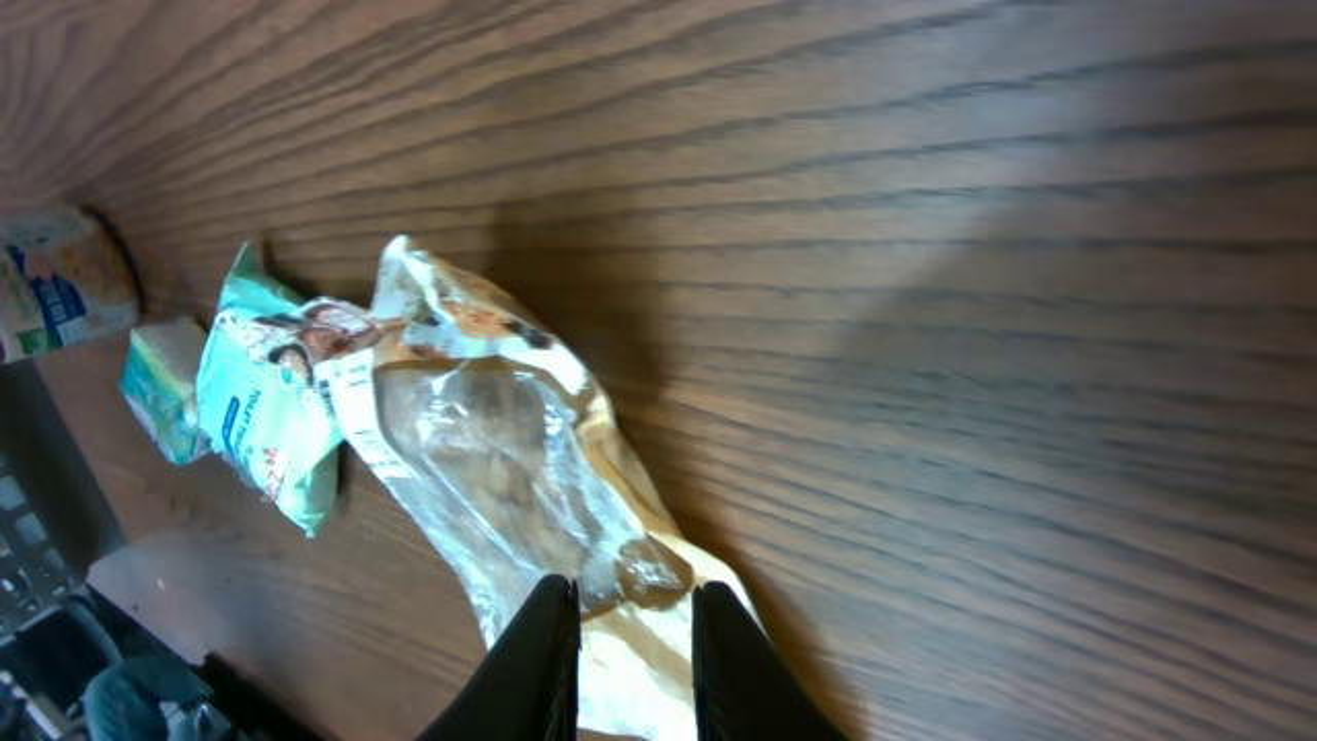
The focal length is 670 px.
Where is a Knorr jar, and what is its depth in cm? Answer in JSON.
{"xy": [66, 276], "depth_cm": 31.5}
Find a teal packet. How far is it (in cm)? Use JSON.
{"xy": [268, 414], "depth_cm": 25.6}
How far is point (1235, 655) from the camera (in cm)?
12.8
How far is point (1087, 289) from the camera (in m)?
0.117
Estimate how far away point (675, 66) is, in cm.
14.1
